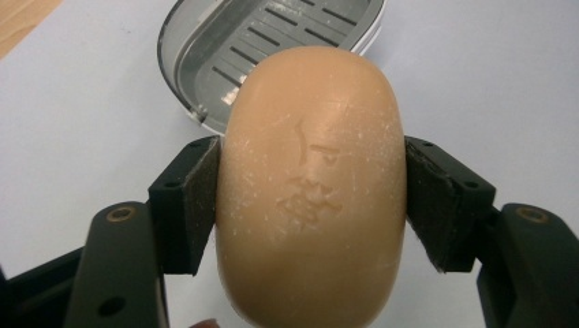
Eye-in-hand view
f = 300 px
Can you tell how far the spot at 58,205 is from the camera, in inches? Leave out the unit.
7.5
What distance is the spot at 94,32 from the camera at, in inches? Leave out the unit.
8.3
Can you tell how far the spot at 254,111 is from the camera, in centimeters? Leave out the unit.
8.5
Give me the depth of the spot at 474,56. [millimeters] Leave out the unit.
205
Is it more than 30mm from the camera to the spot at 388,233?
Yes
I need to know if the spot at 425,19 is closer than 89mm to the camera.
No
